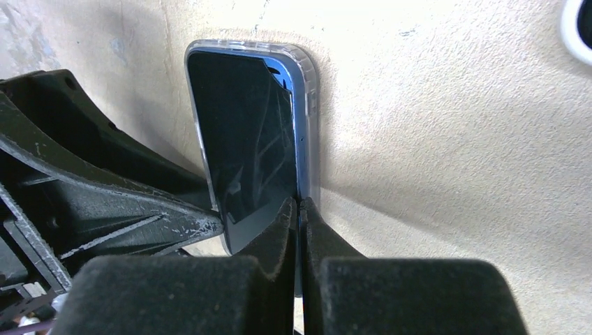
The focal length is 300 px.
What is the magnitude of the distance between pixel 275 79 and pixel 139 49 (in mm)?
113

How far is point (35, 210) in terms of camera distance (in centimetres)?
13.8

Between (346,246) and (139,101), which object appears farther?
(139,101)

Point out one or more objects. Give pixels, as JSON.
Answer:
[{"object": "clear phone case", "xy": [311, 105]}]

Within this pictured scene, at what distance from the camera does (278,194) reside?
160 millimetres

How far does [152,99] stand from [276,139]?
0.374 feet

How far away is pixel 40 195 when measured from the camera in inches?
5.56

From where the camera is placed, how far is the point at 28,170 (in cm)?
13.4

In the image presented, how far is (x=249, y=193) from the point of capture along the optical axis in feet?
0.572

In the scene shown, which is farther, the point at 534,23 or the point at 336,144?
the point at 336,144

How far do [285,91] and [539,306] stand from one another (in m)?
0.141

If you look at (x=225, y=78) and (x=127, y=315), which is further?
(x=225, y=78)

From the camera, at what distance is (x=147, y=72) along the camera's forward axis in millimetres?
194

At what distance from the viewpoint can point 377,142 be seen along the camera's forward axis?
0.429 feet

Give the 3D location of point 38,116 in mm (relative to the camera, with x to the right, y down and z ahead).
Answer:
(-143, -31, 162)

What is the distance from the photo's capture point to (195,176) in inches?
7.97

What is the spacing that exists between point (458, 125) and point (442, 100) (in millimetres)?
11

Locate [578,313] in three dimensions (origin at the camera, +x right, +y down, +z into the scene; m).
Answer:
(0.110, 0.056, 0.120)
